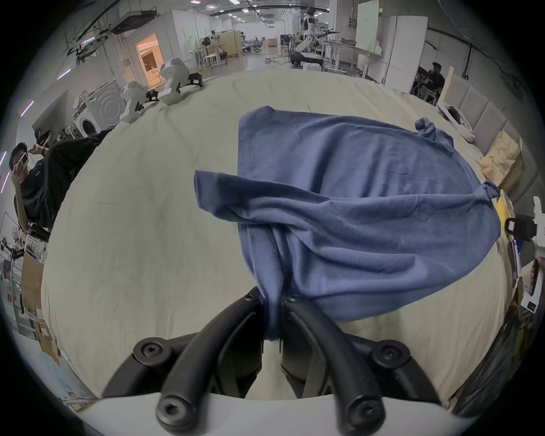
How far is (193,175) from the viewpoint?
7.92 inches

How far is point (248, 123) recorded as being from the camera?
23.6cm

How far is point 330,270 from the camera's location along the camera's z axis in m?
0.129

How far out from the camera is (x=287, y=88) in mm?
370

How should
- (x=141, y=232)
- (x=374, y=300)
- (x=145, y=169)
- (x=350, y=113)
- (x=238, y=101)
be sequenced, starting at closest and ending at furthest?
(x=374, y=300) < (x=141, y=232) < (x=145, y=169) < (x=350, y=113) < (x=238, y=101)

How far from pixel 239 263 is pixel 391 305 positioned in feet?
0.507

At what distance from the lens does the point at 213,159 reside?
0.706ft

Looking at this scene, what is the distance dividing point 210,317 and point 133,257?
0.413ft

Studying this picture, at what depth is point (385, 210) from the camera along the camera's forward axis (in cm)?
13.8

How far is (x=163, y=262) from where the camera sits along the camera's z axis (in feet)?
0.478

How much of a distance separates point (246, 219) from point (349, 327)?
0.444 ft

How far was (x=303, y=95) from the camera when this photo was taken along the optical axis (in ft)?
1.099

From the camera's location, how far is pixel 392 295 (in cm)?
11.6

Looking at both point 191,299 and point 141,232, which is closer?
point 191,299

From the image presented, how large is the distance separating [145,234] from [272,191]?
0.166 metres

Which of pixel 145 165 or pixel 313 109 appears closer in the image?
pixel 145 165

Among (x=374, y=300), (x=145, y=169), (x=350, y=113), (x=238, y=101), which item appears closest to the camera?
(x=374, y=300)

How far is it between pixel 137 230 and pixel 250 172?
0.170 metres

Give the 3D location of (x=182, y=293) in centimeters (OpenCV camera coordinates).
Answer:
(-8.8, 7.3, 13.1)

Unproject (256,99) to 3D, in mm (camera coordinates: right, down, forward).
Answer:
(-39, -291, 324)

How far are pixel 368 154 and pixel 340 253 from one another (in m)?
0.175

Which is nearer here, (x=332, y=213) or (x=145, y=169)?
(x=332, y=213)

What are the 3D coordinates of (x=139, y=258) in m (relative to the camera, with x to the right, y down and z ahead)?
(-0.160, 0.048, 0.147)
